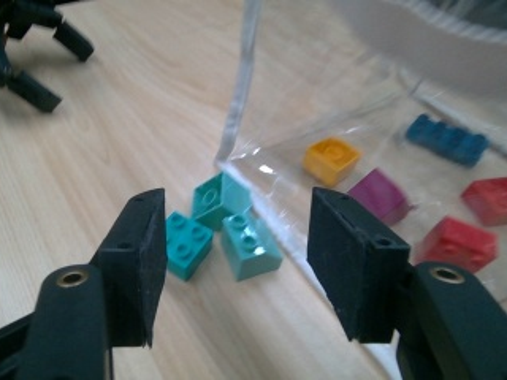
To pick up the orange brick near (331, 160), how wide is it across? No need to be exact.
35 mm
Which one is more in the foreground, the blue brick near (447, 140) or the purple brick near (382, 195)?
the purple brick
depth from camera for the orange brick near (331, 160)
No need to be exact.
266 mm
